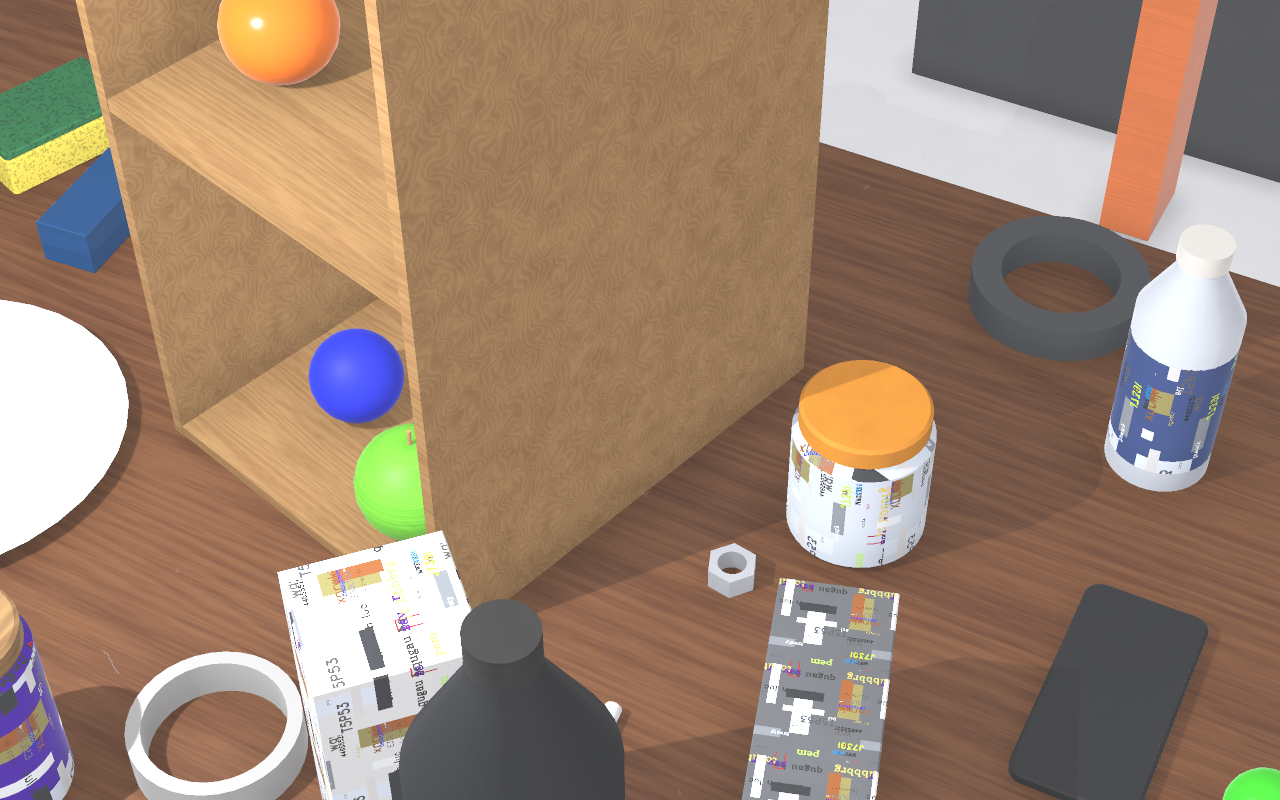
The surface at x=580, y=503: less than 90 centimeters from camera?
no

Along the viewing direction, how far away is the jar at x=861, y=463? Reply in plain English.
I'd say 112.1 centimeters.

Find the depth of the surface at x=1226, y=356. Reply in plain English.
Roughly 115.3 centimeters.

